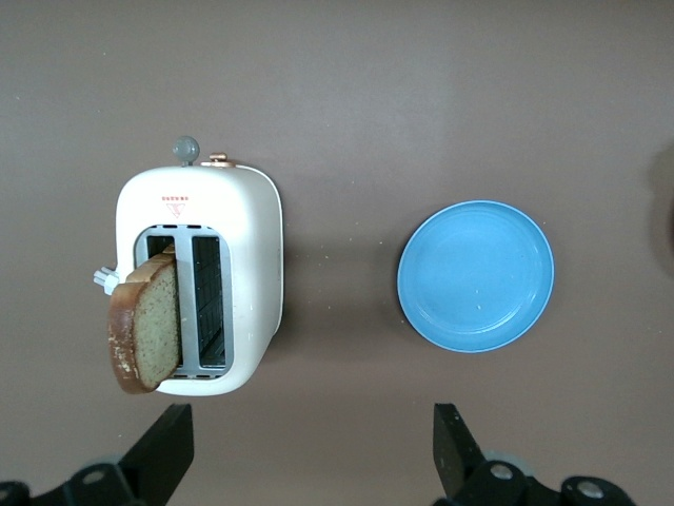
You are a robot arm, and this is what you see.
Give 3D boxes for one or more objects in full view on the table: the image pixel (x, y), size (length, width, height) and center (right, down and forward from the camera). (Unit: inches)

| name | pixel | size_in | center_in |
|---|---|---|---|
| blue plate | [475, 276] | [7.6, 7.6, 0.7] | [7.0, 1.3, 20.8] |

